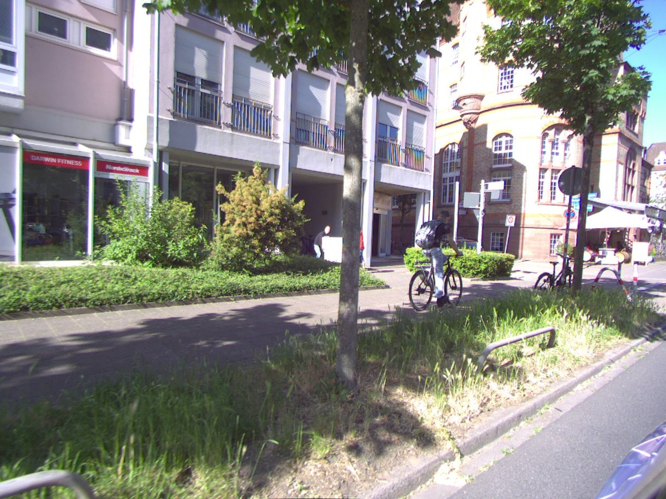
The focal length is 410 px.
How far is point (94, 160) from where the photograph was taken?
917cm

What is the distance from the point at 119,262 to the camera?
7.54m

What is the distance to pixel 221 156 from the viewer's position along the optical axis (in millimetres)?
11672

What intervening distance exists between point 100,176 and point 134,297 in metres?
4.54

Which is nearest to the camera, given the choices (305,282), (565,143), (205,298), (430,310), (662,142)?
(205,298)

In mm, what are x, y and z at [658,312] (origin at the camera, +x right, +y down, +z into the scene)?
(6224, 1165, 8234)

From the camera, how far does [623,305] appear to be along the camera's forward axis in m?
8.40

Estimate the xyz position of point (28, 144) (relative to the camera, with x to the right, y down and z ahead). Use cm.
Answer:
(-748, -249, 976)

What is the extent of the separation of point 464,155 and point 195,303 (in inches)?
1417

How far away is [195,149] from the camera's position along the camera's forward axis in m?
11.1

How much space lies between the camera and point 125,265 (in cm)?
696

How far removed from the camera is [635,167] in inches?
1602

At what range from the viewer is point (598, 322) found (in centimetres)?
681

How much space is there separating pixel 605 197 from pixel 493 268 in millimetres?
22510

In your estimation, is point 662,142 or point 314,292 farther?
point 662,142

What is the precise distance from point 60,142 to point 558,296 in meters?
11.6

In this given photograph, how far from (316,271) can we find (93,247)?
513 cm

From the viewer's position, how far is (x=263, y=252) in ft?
30.0

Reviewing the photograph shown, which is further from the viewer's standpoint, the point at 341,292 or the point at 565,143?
the point at 565,143

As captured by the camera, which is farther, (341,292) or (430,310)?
(341,292)

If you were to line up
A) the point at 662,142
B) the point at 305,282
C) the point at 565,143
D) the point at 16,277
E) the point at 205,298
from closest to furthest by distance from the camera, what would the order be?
the point at 16,277, the point at 205,298, the point at 305,282, the point at 565,143, the point at 662,142

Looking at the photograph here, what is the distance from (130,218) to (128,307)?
2758 millimetres

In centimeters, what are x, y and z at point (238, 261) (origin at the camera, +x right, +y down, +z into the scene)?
(-190, 23, 817)
